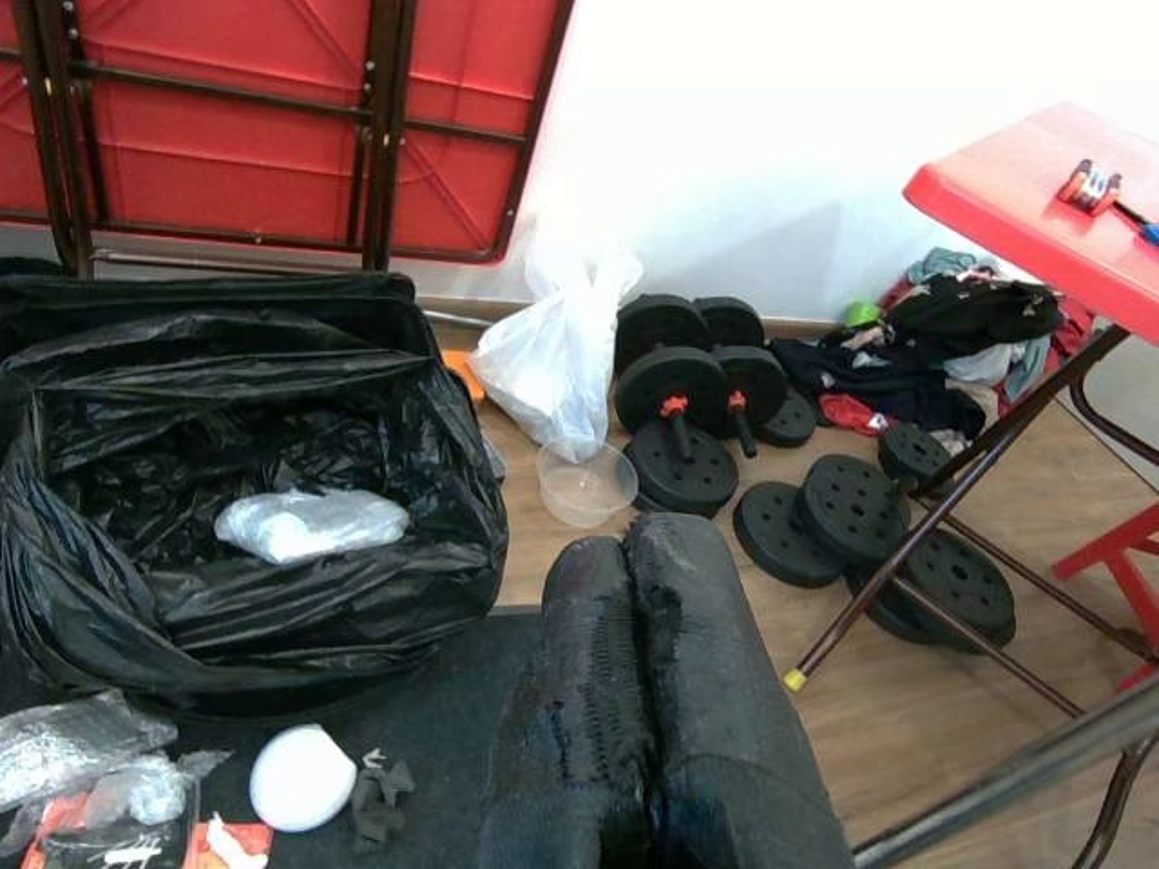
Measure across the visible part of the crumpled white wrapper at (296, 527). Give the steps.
Real size ≈ 21.4 cm
Endpoints: (214, 531), (408, 522)
Size in pixels = sqrt((408 - 214)^2 + (531 - 522)^2) = 194 px
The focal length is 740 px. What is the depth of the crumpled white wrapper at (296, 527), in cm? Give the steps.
Distance from the camera = focal length * real size / size in pixels = 740 * 21.4 / 194 = 81.6 cm
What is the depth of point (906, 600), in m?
1.21
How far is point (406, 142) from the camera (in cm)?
110.2
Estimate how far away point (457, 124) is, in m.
1.11
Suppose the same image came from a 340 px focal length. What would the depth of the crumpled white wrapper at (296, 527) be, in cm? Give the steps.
Distance from the camera = focal length * real size / size in pixels = 340 * 21.4 / 194 = 37.5 cm
